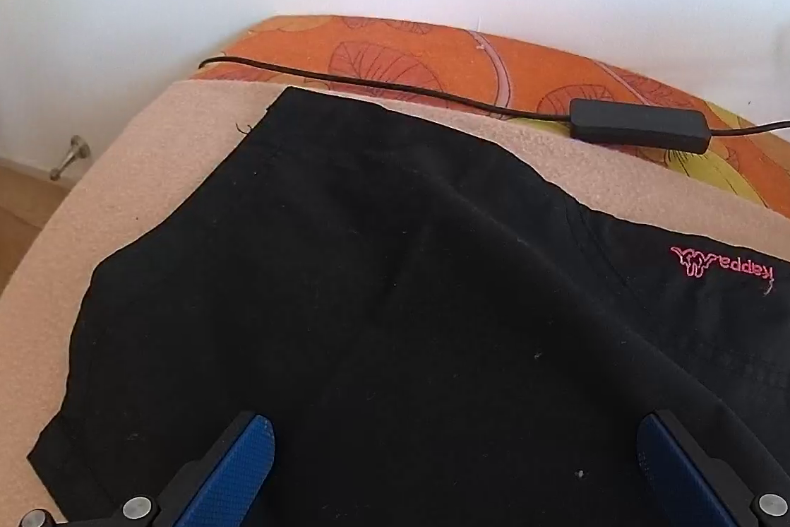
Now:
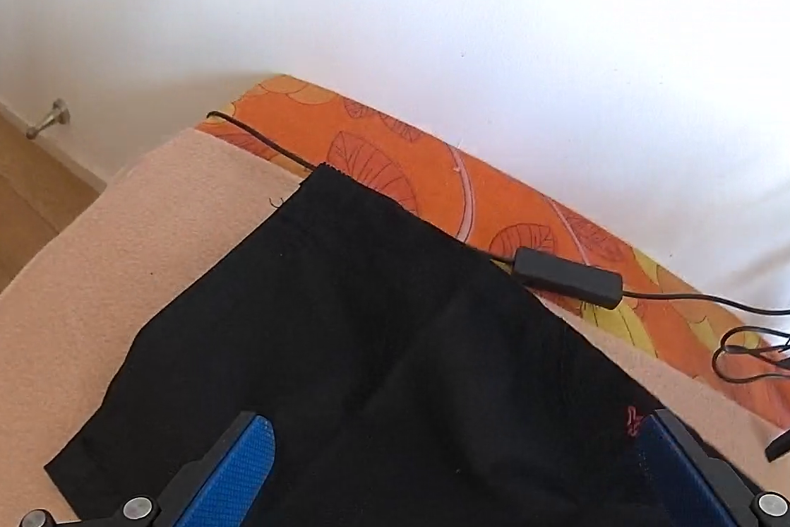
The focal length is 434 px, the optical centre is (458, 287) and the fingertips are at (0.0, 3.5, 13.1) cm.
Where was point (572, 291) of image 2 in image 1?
[650, 137]
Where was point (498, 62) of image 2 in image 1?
out of view
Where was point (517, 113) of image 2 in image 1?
out of view
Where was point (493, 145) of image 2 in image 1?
[515, 20]
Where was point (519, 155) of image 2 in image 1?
[547, 24]
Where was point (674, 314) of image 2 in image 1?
[772, 164]
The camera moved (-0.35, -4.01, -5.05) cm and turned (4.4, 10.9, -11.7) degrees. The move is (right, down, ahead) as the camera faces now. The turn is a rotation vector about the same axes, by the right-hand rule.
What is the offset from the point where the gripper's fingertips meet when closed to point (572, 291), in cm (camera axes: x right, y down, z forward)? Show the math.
Same point in image 1: (650, 137)
Lens distortion: too large to triangulate
Depth ≈ 24.3 cm
Right of the camera ≈ 6.6 cm
Down from the camera ≈ 0.2 cm
From the fingertips = (right, down, depth) - fingertips = (6.6, 0.2, 24.3) - (0.0, 3.5, 13.1) = (6.6, -3.3, 11.2) cm
Would closing now pinch that exact spot? no
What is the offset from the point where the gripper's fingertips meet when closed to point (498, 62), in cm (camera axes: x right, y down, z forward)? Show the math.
Same point in image 1: out of view, so can't triangulate
Depth ≈ 24.3 cm
Right of the camera ≈ 2.5 cm
Down from the camera ≈ -13.9 cm
From the fingertips = (right, down, depth) - fingertips = (2.5, -13.9, 24.3) - (0.0, 3.5, 13.1) = (2.5, -17.4, 11.2) cm
Would closing now pinch that exact spot? no
